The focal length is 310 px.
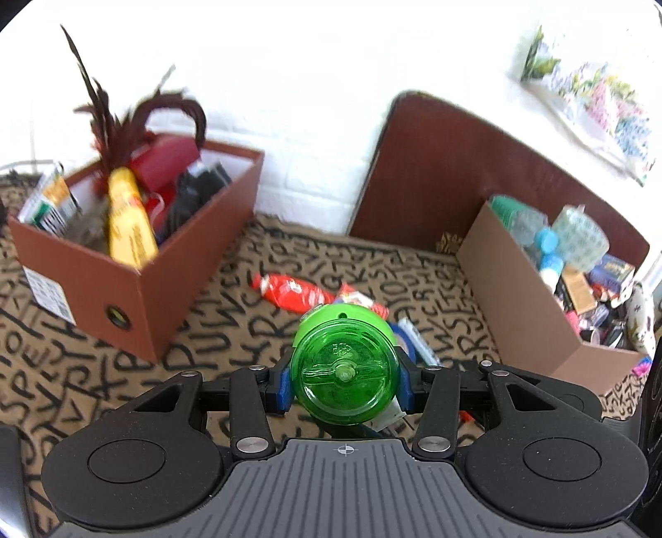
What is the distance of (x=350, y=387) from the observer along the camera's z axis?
0.129 m

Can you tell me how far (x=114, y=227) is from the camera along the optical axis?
0.228 meters

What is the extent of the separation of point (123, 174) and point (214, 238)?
131 mm

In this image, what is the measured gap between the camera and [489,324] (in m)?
0.414

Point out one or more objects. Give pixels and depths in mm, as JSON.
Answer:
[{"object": "patterned counter", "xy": [83, 363], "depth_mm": 198}]

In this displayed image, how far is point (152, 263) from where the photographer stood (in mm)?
178

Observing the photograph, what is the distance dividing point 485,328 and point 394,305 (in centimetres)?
14.8

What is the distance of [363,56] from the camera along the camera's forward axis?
0.344 meters

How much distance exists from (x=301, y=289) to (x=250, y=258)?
0.081 m

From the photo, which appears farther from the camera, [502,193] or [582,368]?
[502,193]

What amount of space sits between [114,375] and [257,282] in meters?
0.176

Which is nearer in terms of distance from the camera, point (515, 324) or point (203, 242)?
point (203, 242)

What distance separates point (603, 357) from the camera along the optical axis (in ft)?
0.892

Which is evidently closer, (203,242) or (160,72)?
(203,242)

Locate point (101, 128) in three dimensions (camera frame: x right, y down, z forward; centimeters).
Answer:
(-27.9, -17.6, 24.0)

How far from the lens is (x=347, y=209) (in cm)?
49.9

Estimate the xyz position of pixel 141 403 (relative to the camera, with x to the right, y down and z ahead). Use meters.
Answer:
(-0.060, 0.036, 0.072)

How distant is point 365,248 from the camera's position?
1.571 ft
